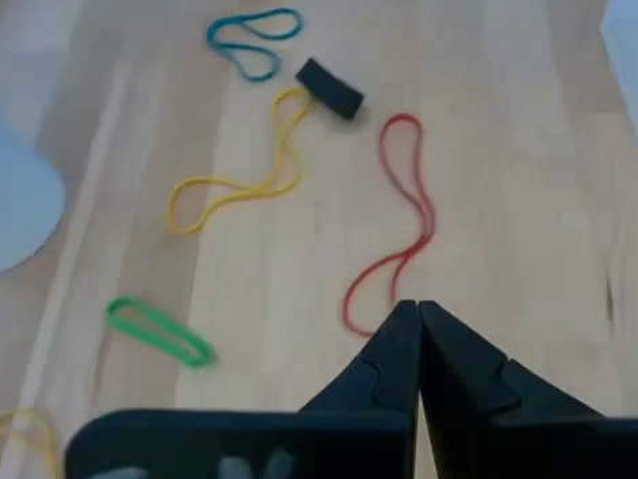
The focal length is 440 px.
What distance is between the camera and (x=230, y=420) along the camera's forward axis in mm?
36

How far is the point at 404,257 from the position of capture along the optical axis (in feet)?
0.826

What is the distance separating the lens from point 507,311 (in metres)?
0.228

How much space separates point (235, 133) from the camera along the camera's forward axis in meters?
0.310

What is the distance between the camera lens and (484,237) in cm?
24.7

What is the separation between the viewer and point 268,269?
0.265 meters

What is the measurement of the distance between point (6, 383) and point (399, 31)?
0.341 meters

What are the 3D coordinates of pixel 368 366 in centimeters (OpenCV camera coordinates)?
(0.8, 2.0, 7.0)

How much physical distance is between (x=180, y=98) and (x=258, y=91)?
0.194ft

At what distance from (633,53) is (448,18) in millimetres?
129

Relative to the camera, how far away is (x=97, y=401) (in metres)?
0.254

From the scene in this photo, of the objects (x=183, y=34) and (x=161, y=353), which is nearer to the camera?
(x=161, y=353)

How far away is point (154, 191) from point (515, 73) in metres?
0.256

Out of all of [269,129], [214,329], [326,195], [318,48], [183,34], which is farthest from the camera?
[183,34]

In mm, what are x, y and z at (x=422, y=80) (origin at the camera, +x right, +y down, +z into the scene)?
(72, -110, 299)

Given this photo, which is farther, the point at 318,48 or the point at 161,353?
the point at 318,48

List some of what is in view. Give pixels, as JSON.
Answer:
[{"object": "red band", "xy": [427, 229]}]

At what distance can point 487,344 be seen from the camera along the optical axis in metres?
0.077
